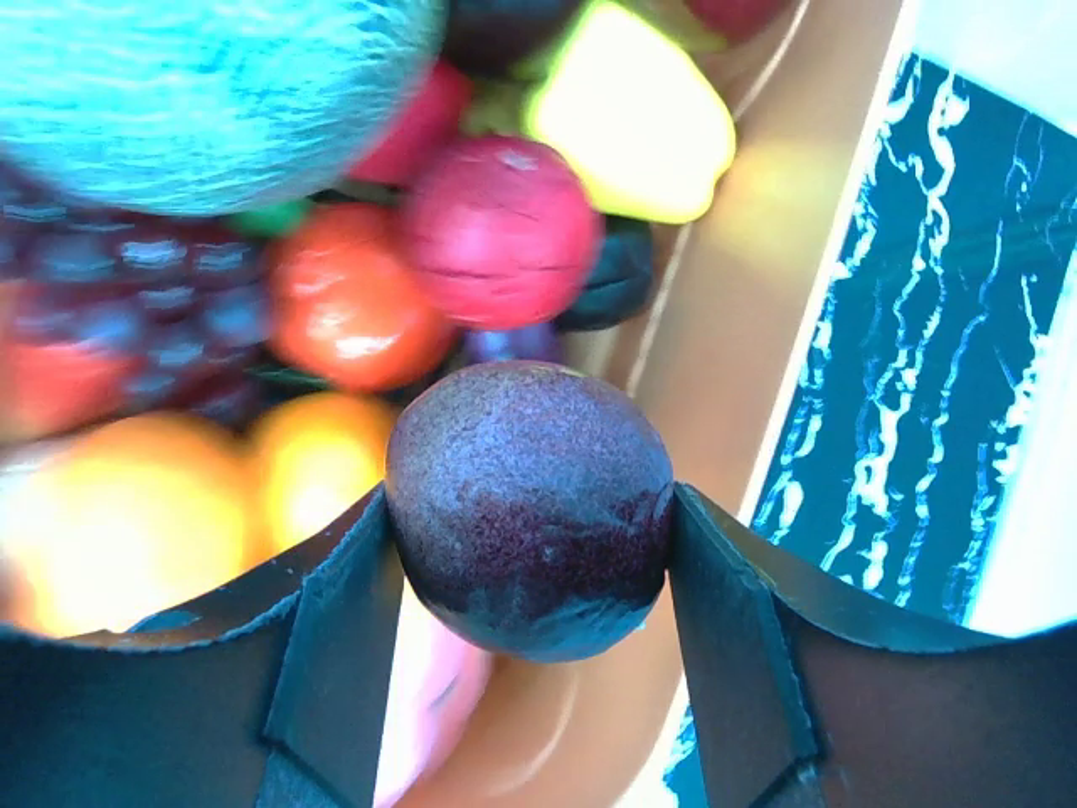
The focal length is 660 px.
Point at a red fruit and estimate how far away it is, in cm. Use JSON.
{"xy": [502, 228], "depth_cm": 21.5}
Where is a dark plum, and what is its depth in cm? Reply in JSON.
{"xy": [529, 480], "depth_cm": 11.6}
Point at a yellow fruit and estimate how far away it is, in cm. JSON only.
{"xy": [320, 445], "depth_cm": 23.6}
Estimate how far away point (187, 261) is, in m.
0.20
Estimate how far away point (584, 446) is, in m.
0.12
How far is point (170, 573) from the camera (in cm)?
20.2
